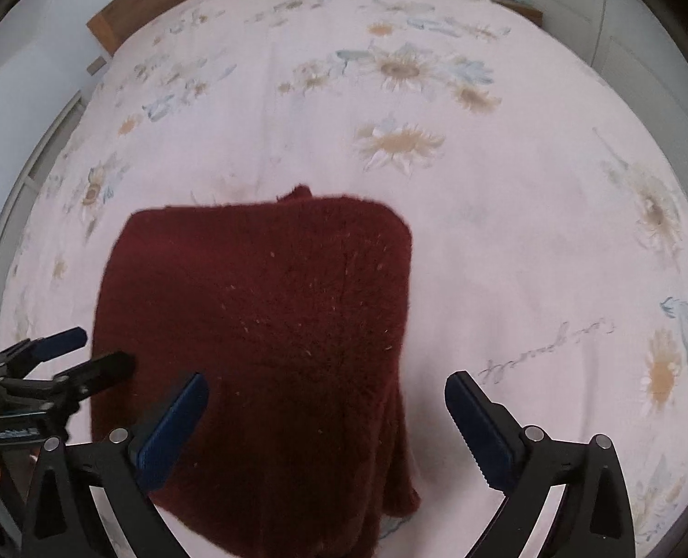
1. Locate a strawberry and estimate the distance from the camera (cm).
I can't see the strawberry here.
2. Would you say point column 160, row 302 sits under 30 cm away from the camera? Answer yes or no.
Yes.
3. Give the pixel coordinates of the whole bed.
column 518, row 229
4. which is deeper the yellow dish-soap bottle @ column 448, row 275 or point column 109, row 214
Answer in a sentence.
I don't see the yellow dish-soap bottle anywhere in the frame.
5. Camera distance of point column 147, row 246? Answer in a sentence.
Along the camera's viewing axis, point column 147, row 246 is 18.2 cm out.
